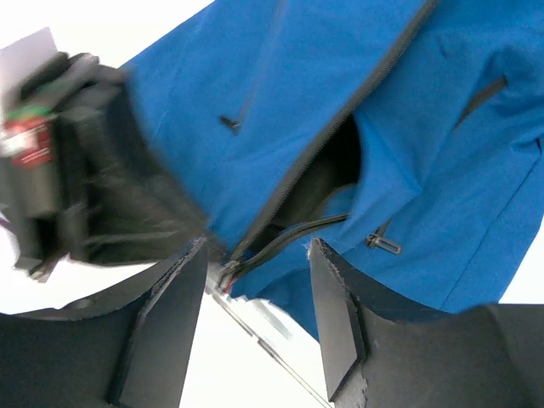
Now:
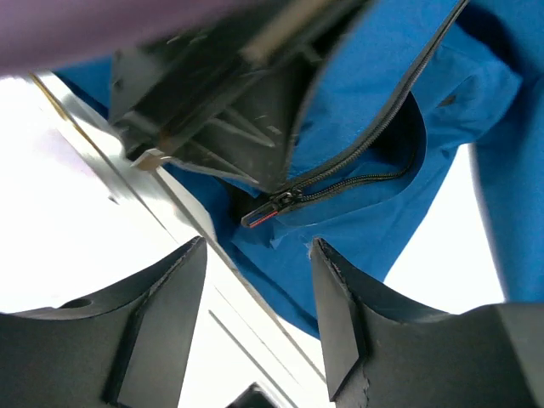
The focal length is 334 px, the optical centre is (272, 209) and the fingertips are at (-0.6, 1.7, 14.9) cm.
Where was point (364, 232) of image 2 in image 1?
[429, 270]
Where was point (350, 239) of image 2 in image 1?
[413, 280]
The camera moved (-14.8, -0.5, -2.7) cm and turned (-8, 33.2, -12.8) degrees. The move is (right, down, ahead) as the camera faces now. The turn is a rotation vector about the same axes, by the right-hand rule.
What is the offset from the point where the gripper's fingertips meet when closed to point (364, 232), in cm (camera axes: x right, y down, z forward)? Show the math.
In image 1: (429, 270)
Lens distortion: small
With the camera's turn undone = (429, 270) rotated by (8, -33.2, 12.8) degrees = (215, 228)
Disparity in x = 215 - 364 = -149 px
Pixels from centre = 215 - 272 = -57 px
Depth = (focal length * move right - pixels from centre * move ahead) / disparity = (334 * (-14.8) - (-57) * (-2.7)) / (-149) = (-4943.2 - 153.9) / (-149) = -5097.1 / (-149) = 34.2 cm
Right of the camera = (x - centre x) * depth / focal length = (364 - 272) * 34.2 / 334 = 9.4 cm
Down from the camera = (y - centre y) * depth / focal length = (232 - 209) * 34.2 / 334 = 2.4 cm
Offset = (right, down, depth) - fingertips = (9.4, 2.4, 34.2) - (-0.6, 1.7, 14.9) = (10.0, 0.7, 19.3) cm
Between the fingers? no
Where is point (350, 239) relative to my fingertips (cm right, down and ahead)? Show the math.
In image 1: (413, 280)
Lens distortion: small
With the camera's turn undone = (413, 280) rotated by (8, -33.2, 12.8) degrees = (199, 235)
Disparity in x = 199 - 350 = -151 px
Pixels from centre = 199 - 272 = -73 px
Depth = (focal length * move right - pixels from centre * move ahead) / disparity = (334 * (-14.8) - (-73) * (-2.7)) / (-151) = (-4943.2 - 197.1) / (-151) = -5140.3 / (-151) = 34.0 cm
Right of the camera = (x - centre x) * depth / focal length = (350 - 272) * 34.0 / 334 = 7.9 cm
Down from the camera = (y - centre y) * depth / focal length = (239 - 209) * 34.0 / 334 = 3.1 cm
Offset = (right, down, depth) - fingertips = (7.9, 3.1, 34.0) - (-0.6, 1.7, 14.9) = (8.5, 1.4, 19.1) cm
Between the fingers? no
